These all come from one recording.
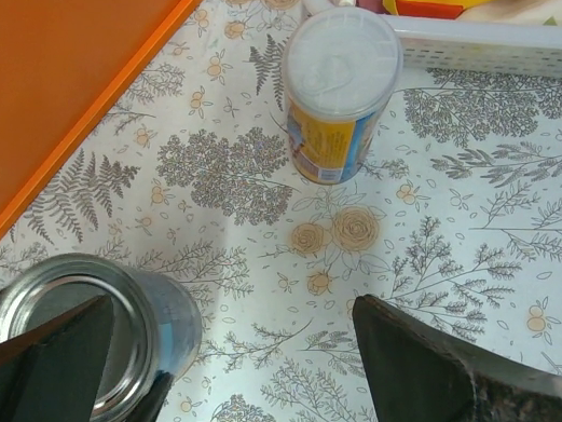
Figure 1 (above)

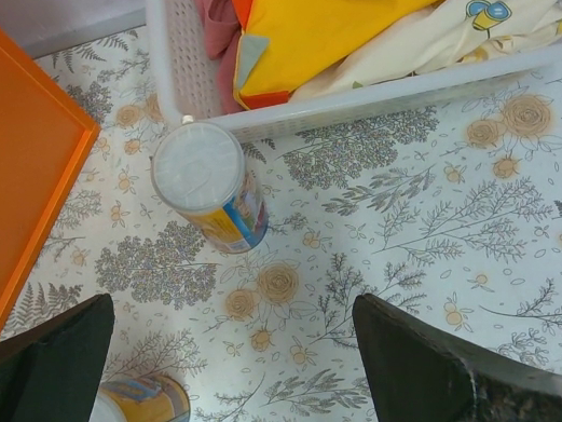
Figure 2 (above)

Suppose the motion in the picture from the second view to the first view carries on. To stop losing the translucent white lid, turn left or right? right
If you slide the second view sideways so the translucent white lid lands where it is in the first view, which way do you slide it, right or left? right
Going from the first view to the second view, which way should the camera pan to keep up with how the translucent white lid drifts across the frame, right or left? left
